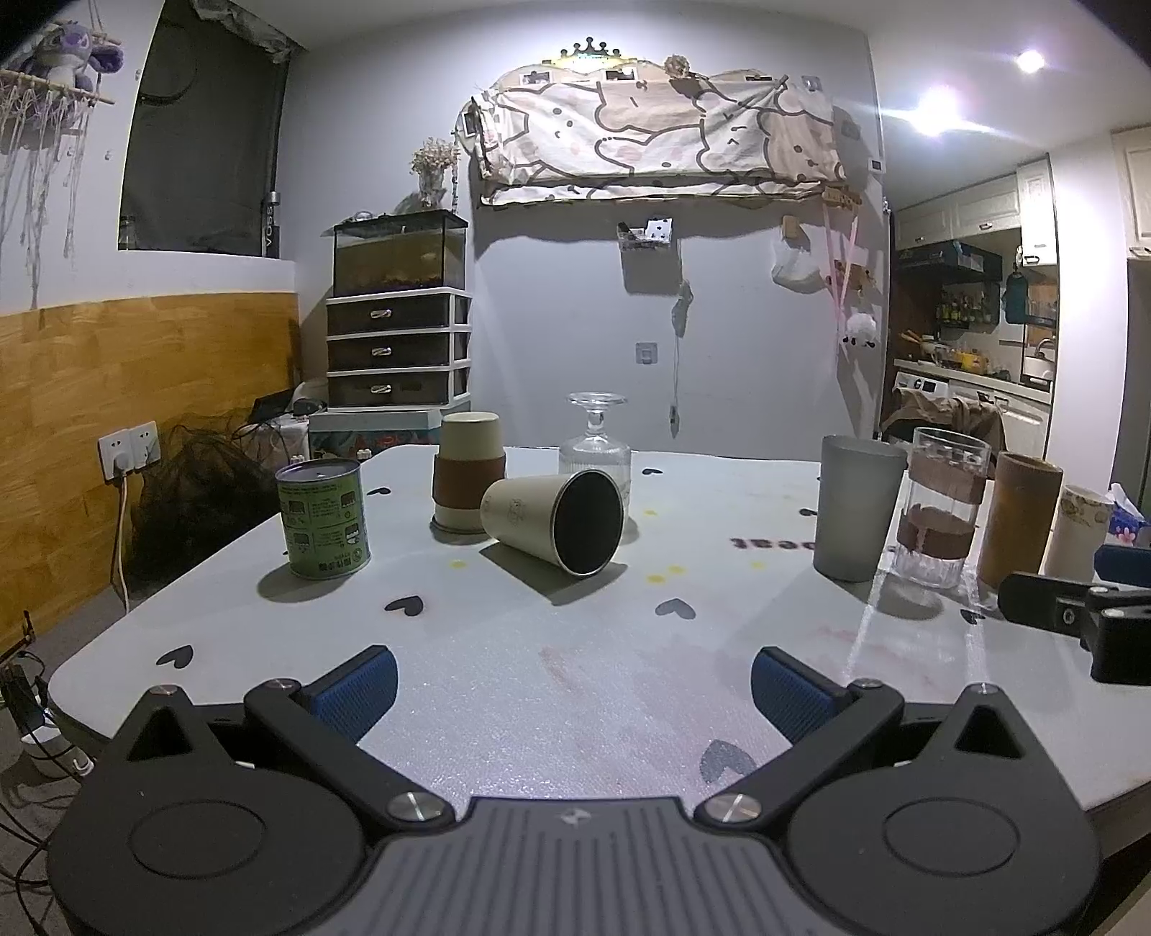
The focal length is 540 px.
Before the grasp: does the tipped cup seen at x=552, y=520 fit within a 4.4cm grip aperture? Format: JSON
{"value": false}

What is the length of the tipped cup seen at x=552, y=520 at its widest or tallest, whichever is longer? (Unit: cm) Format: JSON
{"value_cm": 11.3}

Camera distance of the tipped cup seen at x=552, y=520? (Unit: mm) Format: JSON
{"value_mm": 388}

